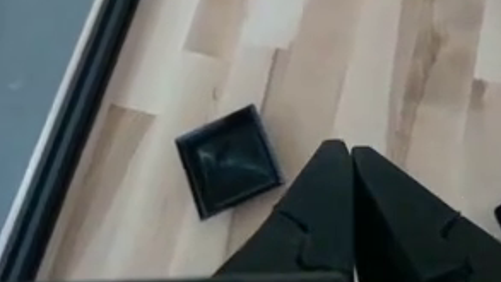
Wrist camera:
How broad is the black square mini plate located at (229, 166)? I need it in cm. ~5.8 cm
